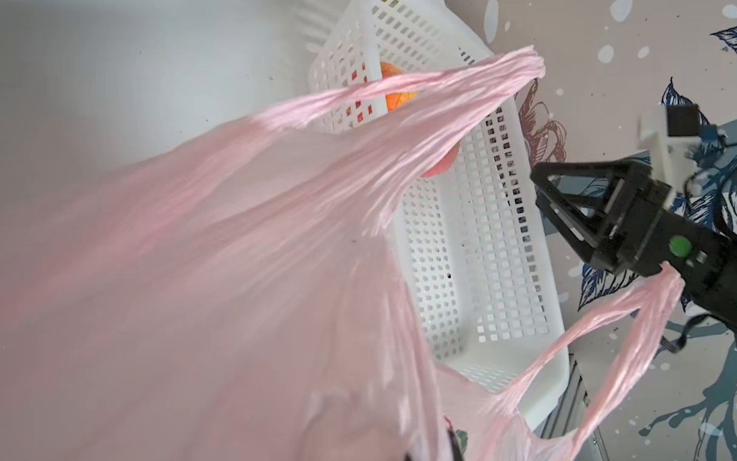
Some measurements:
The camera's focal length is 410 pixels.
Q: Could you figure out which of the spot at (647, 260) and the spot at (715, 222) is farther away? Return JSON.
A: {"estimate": "spot at (715, 222)"}
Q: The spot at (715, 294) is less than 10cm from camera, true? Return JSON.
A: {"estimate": false}
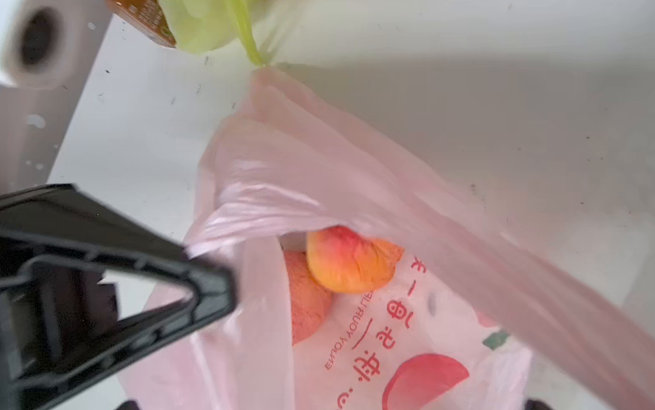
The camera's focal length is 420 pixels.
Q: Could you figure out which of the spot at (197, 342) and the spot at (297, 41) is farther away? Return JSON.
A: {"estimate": "spot at (297, 41)"}
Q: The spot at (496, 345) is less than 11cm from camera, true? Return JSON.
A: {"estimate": false}
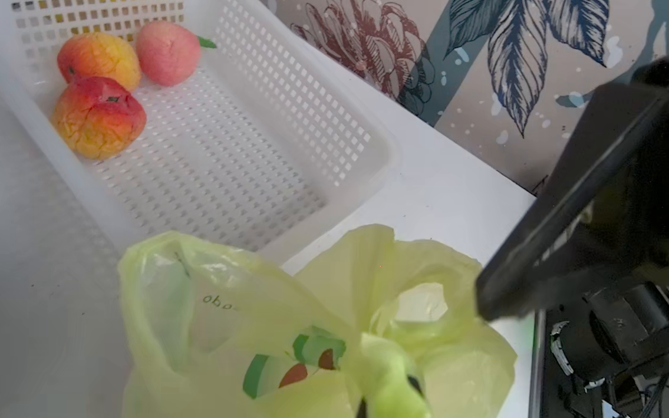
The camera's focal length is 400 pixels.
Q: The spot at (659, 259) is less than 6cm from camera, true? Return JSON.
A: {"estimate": false}
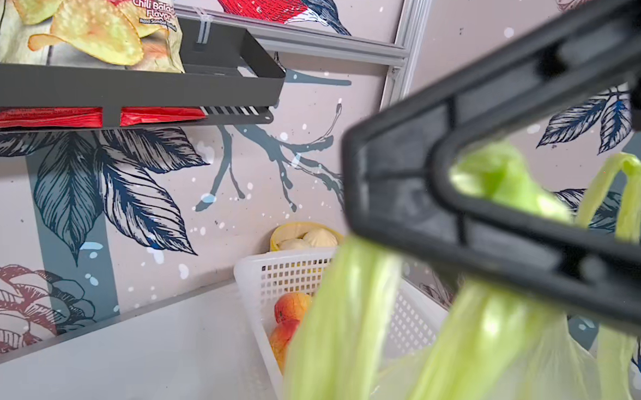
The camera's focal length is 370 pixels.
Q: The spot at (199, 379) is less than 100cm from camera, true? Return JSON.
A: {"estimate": true}
